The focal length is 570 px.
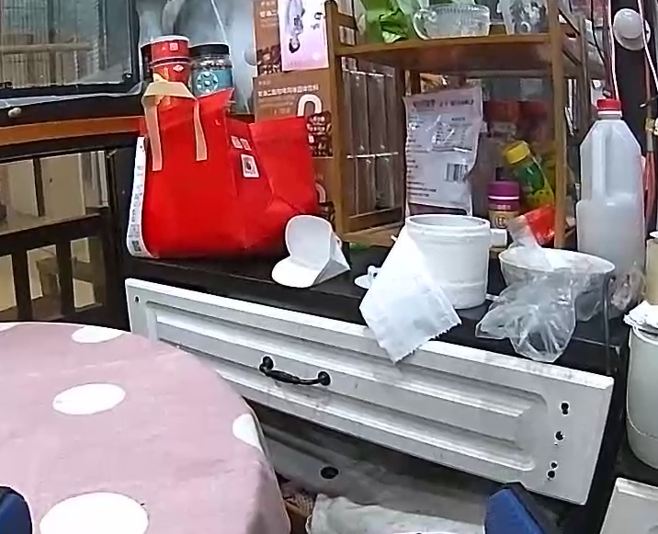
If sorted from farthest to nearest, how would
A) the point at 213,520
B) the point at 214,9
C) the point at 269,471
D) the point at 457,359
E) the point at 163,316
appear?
the point at 214,9, the point at 163,316, the point at 457,359, the point at 269,471, the point at 213,520

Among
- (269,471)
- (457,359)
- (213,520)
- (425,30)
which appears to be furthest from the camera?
(425,30)

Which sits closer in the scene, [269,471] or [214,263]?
[269,471]

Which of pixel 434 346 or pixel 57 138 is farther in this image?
pixel 57 138

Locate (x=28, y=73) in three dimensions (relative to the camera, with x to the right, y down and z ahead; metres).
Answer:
(-0.559, -0.389, 0.935)

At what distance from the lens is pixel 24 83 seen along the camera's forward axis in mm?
918

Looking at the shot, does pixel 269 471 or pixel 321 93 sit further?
pixel 321 93

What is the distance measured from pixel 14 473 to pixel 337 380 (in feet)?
1.369

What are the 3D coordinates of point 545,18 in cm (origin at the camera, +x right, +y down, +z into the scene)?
(27.7, -31.6, 63.0)

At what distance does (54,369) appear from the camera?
55.7 cm

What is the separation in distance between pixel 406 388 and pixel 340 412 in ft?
0.359

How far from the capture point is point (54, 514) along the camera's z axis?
12.23 inches

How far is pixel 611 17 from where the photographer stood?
696mm

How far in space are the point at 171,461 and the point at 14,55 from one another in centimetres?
89.4

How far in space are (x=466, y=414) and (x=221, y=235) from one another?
436 millimetres

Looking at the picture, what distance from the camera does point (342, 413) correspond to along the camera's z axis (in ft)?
2.281

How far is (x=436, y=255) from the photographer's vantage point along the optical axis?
61.4cm

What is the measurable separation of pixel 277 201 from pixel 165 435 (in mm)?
499

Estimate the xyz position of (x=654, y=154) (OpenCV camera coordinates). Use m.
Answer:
(0.479, -0.175, 0.722)

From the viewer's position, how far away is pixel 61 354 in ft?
1.960

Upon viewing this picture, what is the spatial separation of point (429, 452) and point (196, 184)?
0.516 meters

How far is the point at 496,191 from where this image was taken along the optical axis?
2.665 ft

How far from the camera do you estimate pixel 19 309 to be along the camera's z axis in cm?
136.2
